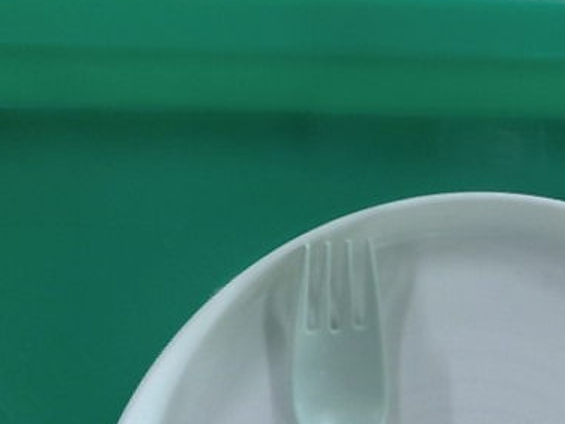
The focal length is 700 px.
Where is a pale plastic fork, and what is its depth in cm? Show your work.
Location: (340, 397)
Opposite edges: (292, 377), (385, 371)
Size in the image = sqrt((385 - 292)^2 + (377 - 371)^2) = 93 px
True size: about 2.4 cm
Distance = focal length * true size / size in the image = 700 * 2.4 / 93 = 18.1 cm
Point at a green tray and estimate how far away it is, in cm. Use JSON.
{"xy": [77, 157], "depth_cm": 18.4}
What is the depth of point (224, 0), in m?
0.15
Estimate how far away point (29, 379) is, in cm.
18.1
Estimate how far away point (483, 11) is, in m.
0.15
